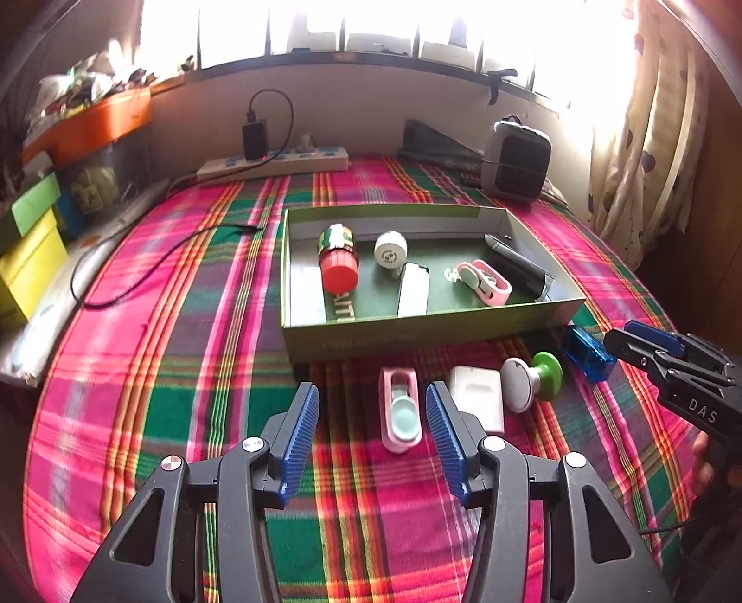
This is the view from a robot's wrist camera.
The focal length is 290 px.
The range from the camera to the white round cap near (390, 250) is 23.0 cm.
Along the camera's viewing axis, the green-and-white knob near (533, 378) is 14.1 cm out.
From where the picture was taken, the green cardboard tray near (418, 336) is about 17.5 cm away.
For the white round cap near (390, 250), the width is 2.7 cm.
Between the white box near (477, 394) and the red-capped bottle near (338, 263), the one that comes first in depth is the white box.
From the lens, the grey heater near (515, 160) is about 35.4 cm away.
